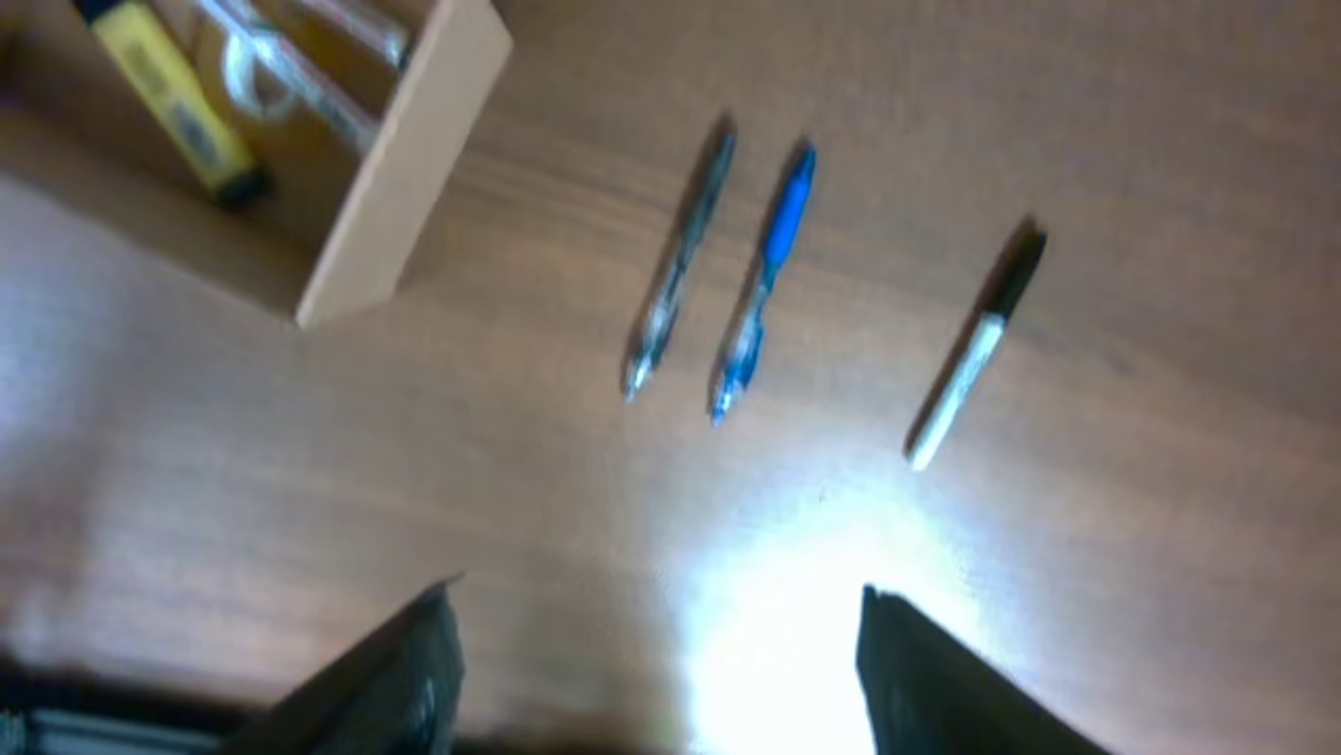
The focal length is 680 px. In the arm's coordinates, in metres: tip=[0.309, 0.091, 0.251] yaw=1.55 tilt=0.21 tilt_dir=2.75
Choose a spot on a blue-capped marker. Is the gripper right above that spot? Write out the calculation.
Blue-capped marker: at (746, 338)
Where the gripper would land: (627, 327)
Offset right in the image ~ 0.062 m
Offset up in the image ~ -0.006 m
Image right, in the arm's axes = (cos(yaw), sin(yaw)) = (cos(1.55), sin(1.55)) = (0.021, 1.000)
Image up, in the arm's axes = (-sin(yaw), cos(yaw)) = (-1.000, 0.021)
Move = offset right * image right + offset up * image up = 0.062 * (0.021, 1.000) + (-0.006) * (-1.000, 0.021) = (0.007, 0.062) m
New position = tip + move = (0.309, 0.091) + (0.007, 0.062) = (0.316, 0.153) m
Length of the move = sqrt(0.007**2 + 0.062**2) = 0.062 m
Lined up (within 0.02 m)? 0.062 >= 0.02, so no
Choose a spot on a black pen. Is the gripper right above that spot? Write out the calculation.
Black pen: at (990, 328)
Where the gripper would land: (627, 327)
Offset right in the image ~ 0.188 m
Offset up in the image ~ 0.000 m
Image right, in the arm's axes = (cos(yaw), sin(yaw)) = (cos(1.55), sin(1.55)) = (0.021, 1.000)
Image up, in the arm's axes = (-sin(yaw), cos(yaw)) = (-1.000, 0.021)
Move = offset right * image right + offset up * image up = 0.188 * (0.021, 1.000) + 0.000 * (-1.000, 0.021) = (0.004, 0.188) m
New position = tip + move = (0.309, 0.091) + (0.004, 0.188) = (0.313, 0.279) m
Length of the move = sqrt(0.004**2 + 0.188**2) = 0.188 m
Lined up (within 0.02 m)? 0.188 >= 0.02, so no
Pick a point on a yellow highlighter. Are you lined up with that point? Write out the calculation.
Yellow highlighter: at (216, 170)
Where the gripper would land: (627, 327)
Offset right in the image ~ -0.185 m
Offset up in the image ~ 0.075 m
Image right, in the arm's axes = (cos(yaw), sin(yaw)) = (cos(1.55), sin(1.55)) = (0.021, 1.000)
Image up, in the arm's axes = (-sin(yaw), cos(yaw)) = (-1.000, 0.021)
Move = offset right * image right + offset up * image up = -0.185 * (0.021, 1.000) + 0.075 * (-1.000, 0.021) = (-0.079, -0.183) m
New position = tip + move = (0.309, 0.091) + (-0.079, -0.183) = (0.230, -0.092) m
Length of the move = sqrt((-0.079)**2 + (-0.183)**2) = 0.199 m
Lined up (within 0.02 m)? 0.199 >= 0.02, so no
